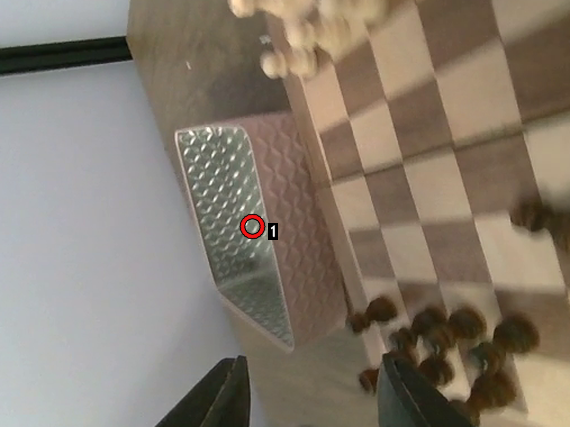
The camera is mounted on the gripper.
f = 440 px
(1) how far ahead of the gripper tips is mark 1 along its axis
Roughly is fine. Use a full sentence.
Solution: Looking down the gripper's axis, the fingertips are behind mark 1 by 14 inches.
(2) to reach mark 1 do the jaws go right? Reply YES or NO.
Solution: NO.
